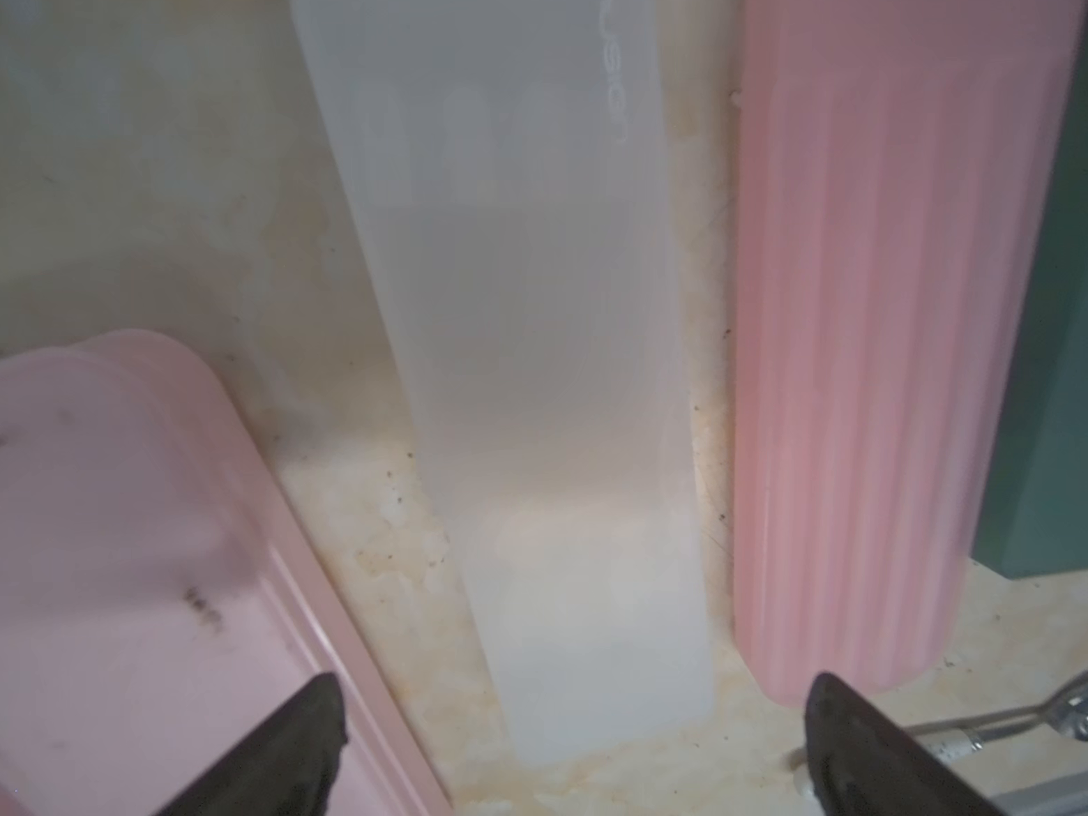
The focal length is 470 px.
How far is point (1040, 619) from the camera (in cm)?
20.1
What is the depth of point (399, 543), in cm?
14.8
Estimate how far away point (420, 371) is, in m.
0.131
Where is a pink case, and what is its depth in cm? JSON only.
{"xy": [909, 79], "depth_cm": 11.8}
